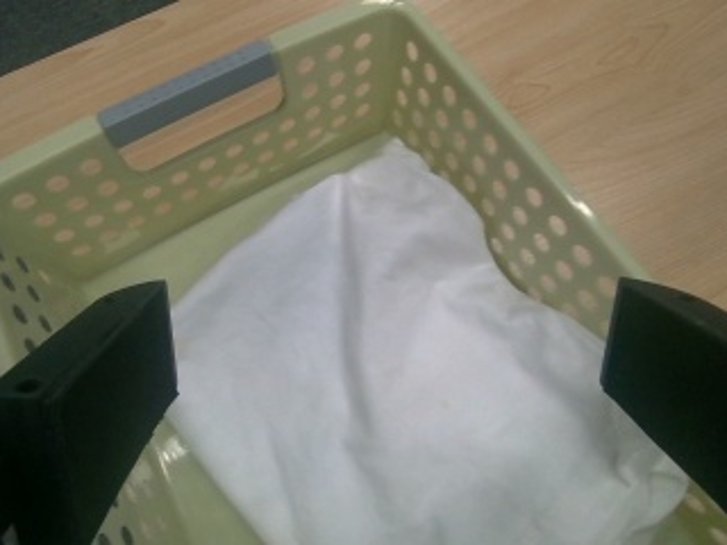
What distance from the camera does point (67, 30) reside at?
106.5 centimetres

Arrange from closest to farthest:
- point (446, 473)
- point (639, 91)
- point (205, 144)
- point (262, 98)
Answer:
point (446, 473) < point (205, 144) < point (262, 98) < point (639, 91)

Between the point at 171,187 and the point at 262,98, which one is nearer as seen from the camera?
the point at 171,187

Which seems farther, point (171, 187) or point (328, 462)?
point (171, 187)

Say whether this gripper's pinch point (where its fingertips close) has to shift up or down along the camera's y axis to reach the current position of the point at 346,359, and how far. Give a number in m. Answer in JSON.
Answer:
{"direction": "down", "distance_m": 0.032}

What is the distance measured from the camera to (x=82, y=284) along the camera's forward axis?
0.249 m

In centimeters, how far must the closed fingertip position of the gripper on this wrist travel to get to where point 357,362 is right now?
11.1

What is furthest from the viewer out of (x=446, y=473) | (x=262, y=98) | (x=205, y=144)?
(x=262, y=98)

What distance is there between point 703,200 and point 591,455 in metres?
0.172

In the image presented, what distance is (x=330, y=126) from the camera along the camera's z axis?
0.267m

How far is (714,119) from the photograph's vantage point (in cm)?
30.8

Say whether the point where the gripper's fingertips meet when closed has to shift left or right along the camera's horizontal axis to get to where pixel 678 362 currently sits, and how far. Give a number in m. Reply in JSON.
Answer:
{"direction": "right", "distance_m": 0.044}

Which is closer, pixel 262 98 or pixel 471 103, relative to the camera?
pixel 471 103

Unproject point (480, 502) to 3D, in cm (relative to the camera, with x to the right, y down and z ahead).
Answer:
(4.7, 9.4, 20.3)

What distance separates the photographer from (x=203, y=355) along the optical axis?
0.224 meters

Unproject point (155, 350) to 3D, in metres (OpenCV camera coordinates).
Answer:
(-0.038, 0.014, 0.088)

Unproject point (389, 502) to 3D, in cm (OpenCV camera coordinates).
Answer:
(1.0, 9.5, 20.4)

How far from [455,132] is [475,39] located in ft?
0.428

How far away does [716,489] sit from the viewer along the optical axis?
7.1 cm

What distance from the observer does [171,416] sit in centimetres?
22.0

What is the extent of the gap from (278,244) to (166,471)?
0.116 meters

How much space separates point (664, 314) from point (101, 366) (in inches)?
3.31

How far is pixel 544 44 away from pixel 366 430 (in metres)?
0.269

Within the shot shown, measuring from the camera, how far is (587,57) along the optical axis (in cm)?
32.1

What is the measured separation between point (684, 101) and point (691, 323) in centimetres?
30.4

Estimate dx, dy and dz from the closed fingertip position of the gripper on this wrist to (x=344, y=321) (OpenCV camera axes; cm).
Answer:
(-1.2, 1.5, 11.3)

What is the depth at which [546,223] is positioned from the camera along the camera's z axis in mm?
206
